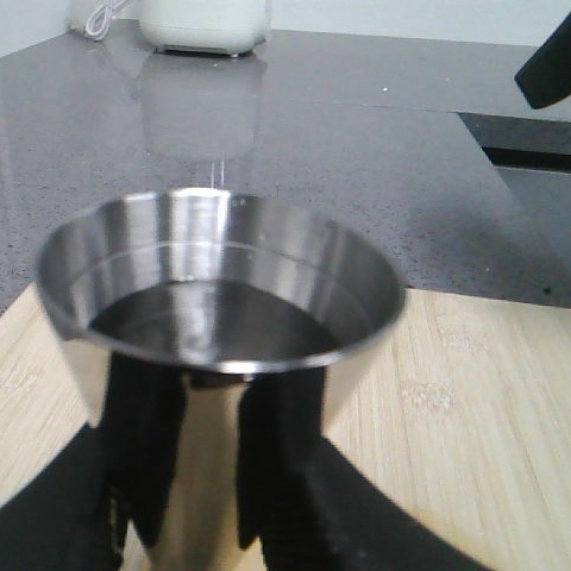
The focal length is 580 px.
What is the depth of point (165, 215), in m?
0.100
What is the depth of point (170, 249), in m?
0.102
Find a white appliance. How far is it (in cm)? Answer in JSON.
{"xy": [213, 26], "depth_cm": 89.9}
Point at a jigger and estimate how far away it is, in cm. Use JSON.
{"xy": [220, 318], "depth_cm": 10.6}
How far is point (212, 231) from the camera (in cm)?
10.3
